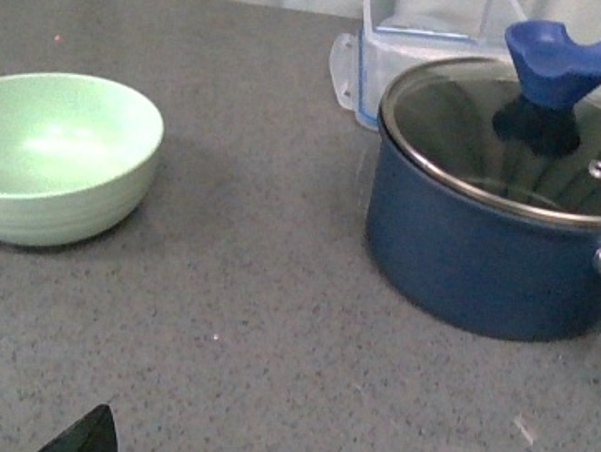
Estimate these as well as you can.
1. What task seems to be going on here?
Perhaps handling kitchenware; the exact task is unclear.
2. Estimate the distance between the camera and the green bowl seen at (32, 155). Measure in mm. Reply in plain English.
The green bowl seen at (32, 155) sits about 426 mm away.
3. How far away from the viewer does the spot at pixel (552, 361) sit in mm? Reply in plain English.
Roughly 338 mm from the viewpoint.
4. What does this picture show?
It shows a light green bowl and a lidded dark blue pot on a speckled grey counter, with a clear plastic container behind the pot.
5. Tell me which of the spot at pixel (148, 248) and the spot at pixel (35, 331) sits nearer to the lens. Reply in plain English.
That's the spot at pixel (35, 331).
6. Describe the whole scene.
A pale green bowl sits on the left of a speckled grey countertop, and a dark blue pot with a glass lid and a blue knob is on the right. Behind the pot is a clear plastic container with blue edging. A dark tip, likely part of the gripper, shows at the bottom left edge.
